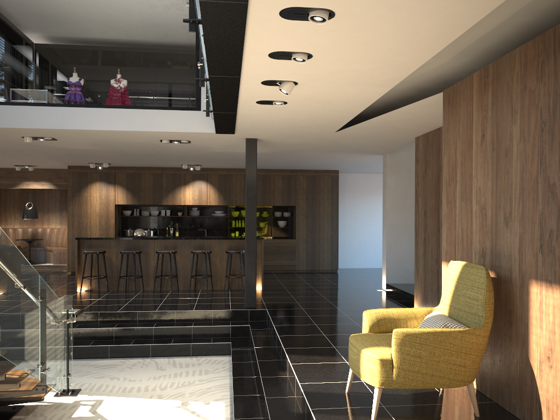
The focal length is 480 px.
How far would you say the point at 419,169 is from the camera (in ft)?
24.2

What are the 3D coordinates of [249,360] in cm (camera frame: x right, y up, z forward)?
(-39, -181, 612)

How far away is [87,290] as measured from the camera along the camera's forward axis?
9353mm

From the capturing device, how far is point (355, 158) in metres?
10.3

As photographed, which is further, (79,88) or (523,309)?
(79,88)

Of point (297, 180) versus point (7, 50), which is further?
point (7, 50)

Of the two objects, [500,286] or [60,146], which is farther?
[60,146]

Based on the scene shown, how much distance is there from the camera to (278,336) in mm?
5862

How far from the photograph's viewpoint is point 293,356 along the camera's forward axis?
5.04 meters

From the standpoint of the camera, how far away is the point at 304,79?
4392 mm

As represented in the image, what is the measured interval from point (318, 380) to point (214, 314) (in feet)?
11.4

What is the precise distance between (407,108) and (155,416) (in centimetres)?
426

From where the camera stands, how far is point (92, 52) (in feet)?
96.3

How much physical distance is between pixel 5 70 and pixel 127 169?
824 inches

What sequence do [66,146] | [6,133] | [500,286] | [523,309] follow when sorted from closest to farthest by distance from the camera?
1. [523,309]
2. [500,286]
3. [6,133]
4. [66,146]

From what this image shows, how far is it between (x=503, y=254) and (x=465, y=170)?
3.01 feet

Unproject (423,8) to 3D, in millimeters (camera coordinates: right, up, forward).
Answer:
(851, 1239, 2886)

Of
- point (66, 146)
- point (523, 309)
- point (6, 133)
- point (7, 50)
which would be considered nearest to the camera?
point (523, 309)

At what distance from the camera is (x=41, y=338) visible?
15.5 feet

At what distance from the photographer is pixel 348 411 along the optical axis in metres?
3.62

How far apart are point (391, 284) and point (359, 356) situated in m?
6.08

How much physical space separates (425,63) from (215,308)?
474 centimetres

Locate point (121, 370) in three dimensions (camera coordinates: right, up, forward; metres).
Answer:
(-2.05, -1.99, 6.26)
